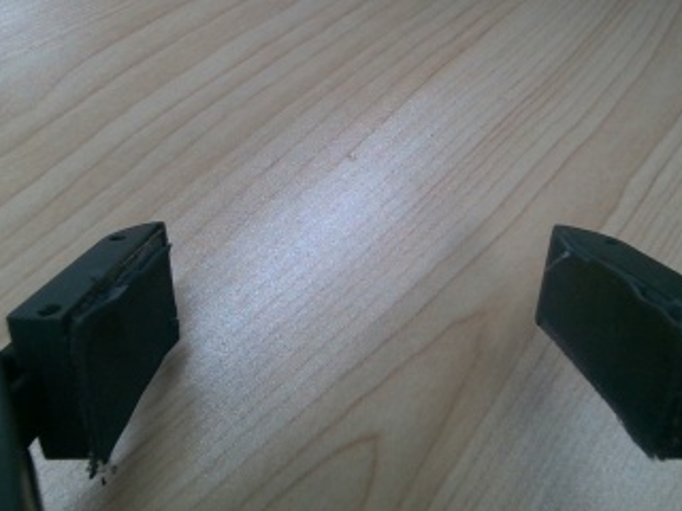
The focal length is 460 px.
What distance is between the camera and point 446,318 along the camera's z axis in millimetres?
114

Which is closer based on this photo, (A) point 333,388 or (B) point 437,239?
(A) point 333,388

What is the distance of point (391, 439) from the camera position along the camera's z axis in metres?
0.100

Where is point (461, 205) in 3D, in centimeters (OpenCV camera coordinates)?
(3.3, -1.4, 12.9)

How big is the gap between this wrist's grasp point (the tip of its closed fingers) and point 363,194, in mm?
22

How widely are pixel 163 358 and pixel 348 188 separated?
6.4 cm

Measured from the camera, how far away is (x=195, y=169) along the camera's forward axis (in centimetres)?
12.2

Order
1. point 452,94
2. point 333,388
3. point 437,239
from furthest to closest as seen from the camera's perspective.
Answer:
point 452,94 > point 437,239 > point 333,388

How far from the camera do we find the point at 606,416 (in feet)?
0.357

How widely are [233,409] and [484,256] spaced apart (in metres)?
0.073

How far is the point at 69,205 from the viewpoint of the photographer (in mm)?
112

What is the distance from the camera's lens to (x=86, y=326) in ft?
0.207

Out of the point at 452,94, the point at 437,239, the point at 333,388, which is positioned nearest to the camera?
the point at 333,388

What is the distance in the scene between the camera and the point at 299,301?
0.110m

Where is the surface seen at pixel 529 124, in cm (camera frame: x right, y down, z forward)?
(5.9, -4.1, 14.5)

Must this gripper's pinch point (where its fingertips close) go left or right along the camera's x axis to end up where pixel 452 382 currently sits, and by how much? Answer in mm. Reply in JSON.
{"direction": "right", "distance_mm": 24}

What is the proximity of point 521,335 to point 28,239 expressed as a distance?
0.396ft

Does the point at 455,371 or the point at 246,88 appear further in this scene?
the point at 246,88

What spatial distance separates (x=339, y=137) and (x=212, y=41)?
5.2cm

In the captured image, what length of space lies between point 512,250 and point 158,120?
103 mm

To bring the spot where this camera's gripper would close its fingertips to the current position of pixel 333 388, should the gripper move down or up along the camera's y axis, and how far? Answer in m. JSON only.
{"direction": "down", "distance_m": 0.034}

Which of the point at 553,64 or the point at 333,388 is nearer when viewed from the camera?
the point at 333,388

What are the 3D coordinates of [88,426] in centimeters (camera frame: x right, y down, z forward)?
(-3.6, 2.5, 6.5)

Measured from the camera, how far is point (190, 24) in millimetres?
144

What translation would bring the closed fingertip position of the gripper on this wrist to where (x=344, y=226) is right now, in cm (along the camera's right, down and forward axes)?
(-0.1, -0.3, 1.3)

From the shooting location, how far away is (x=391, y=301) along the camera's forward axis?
11.4 cm

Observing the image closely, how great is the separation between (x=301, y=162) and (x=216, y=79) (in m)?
0.038
